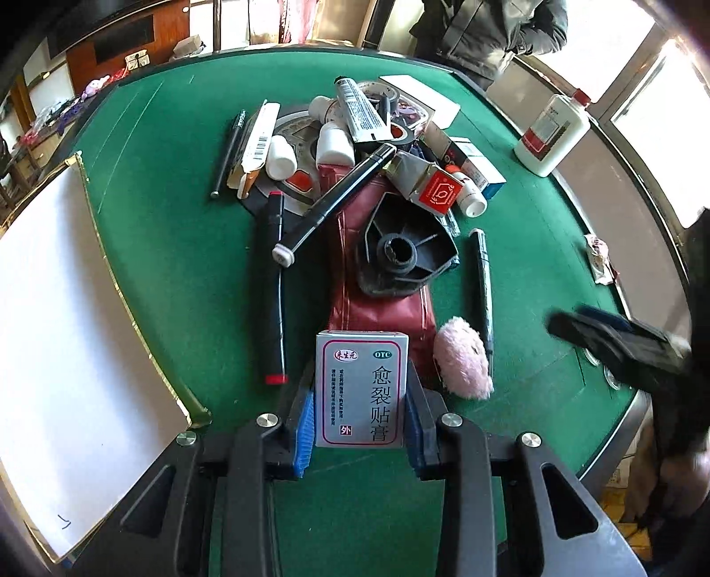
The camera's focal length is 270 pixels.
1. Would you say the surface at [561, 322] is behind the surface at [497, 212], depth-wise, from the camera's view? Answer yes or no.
No.
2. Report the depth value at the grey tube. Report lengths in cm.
20.8 centimetres.
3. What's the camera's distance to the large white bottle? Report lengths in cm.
27.1 centimetres.
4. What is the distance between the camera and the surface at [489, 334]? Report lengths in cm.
19.1 centimetres.
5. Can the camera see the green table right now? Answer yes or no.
Yes.
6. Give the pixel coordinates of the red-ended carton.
[428, 182]
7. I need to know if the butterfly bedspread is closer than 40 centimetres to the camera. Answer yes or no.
Not in this picture.
